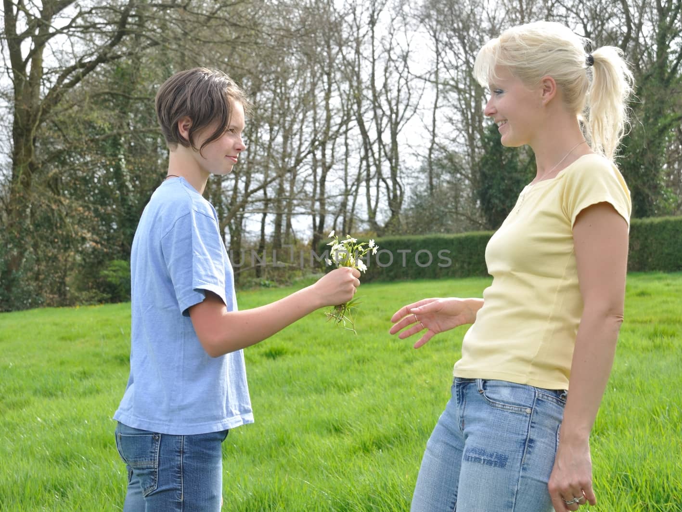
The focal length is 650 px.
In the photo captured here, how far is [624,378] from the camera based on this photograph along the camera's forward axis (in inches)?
196

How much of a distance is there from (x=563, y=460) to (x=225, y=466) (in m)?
2.75

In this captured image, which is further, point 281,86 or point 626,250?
point 281,86

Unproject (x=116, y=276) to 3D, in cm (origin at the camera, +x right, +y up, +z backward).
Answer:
(-731, -67, -2112)

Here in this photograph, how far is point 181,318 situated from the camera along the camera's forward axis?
1.92 metres

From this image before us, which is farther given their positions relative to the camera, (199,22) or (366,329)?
(199,22)

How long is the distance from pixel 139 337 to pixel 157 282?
0.69 feet

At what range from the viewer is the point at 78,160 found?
67.4 ft

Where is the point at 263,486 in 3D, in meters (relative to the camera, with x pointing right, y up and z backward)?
(-0.41, -1.21, -3.41)

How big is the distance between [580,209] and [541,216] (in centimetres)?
15

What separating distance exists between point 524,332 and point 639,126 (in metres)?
22.1

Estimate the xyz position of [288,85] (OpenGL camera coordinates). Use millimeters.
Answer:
(-1726, 5602, -21322)

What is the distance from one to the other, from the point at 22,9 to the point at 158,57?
3414mm

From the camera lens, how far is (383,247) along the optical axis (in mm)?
24756

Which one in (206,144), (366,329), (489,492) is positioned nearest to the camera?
(489,492)

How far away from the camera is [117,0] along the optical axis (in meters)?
16.0

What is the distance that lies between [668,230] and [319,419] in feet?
54.0

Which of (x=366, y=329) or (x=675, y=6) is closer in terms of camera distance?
(x=366, y=329)

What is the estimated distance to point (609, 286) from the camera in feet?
5.31

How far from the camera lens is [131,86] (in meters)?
19.0

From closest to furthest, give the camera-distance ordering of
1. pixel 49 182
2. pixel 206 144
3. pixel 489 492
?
pixel 489 492, pixel 206 144, pixel 49 182

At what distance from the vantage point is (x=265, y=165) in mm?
20133

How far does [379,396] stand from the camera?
5.12m
